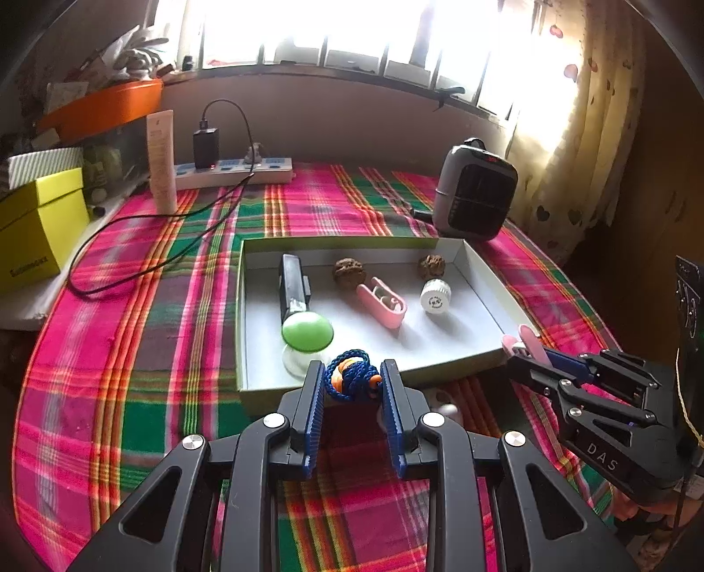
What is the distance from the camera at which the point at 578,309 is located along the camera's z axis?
1.023ft

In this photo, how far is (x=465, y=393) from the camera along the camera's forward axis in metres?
0.19

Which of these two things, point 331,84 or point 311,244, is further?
point 331,84

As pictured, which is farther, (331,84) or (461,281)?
(331,84)

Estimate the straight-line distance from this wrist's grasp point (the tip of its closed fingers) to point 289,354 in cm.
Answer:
7.2

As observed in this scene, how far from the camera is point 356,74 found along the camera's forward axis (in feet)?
1.49

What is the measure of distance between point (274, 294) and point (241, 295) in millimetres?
40

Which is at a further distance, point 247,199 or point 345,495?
point 247,199

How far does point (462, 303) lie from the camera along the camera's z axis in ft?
0.87

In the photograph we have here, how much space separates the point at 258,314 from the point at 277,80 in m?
0.53

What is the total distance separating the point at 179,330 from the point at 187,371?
0.04 meters

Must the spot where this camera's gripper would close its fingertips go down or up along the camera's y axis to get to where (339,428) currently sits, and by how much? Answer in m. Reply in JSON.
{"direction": "down", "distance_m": 0.048}

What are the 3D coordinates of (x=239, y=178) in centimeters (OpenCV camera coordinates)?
(-18.2, -19.5, 38.3)

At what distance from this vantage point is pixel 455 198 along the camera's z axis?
0.32 metres

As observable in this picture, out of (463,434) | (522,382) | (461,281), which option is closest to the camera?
(463,434)

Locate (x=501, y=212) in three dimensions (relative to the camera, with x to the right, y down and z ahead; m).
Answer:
(0.218, -0.125, 0.337)

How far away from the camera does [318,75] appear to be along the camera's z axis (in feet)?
1.44

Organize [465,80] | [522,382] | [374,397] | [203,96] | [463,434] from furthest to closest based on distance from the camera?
[465,80] > [203,96] > [522,382] > [374,397] > [463,434]

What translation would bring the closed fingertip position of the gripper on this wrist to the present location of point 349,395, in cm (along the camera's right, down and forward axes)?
(-0.1, 0.6, -2.1)

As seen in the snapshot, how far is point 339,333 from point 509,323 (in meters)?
0.17

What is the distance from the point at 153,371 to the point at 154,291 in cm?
9.0

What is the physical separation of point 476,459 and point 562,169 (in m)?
0.87

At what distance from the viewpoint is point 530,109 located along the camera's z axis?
1.615 feet

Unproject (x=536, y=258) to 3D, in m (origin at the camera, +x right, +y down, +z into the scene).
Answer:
(0.330, -0.072, 0.400)

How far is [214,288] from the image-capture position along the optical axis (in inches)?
8.83

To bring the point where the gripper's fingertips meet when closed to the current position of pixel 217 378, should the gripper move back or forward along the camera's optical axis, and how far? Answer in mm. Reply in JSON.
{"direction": "forward", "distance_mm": 35}

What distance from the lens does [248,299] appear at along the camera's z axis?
8.64 inches
